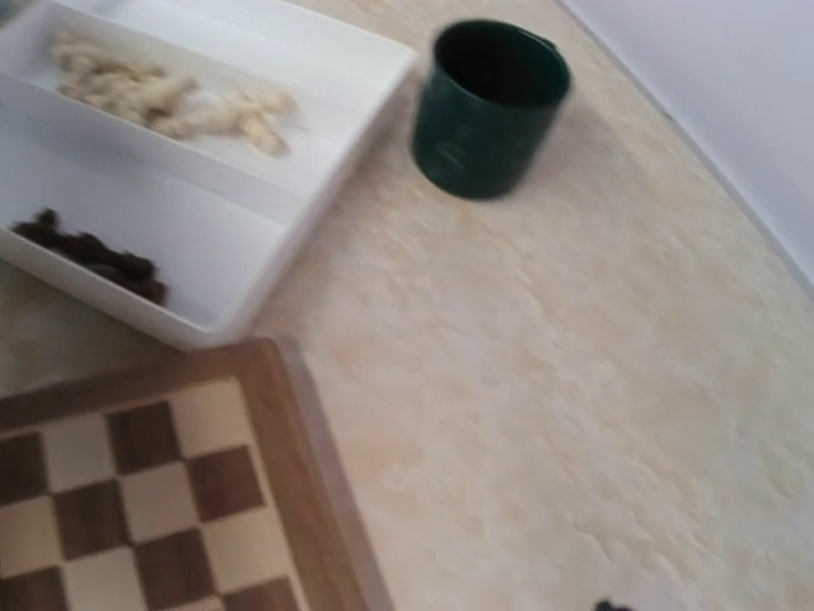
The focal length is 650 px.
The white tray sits 38cm from the camera.
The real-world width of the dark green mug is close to 8cm.
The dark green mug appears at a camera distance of 42cm.
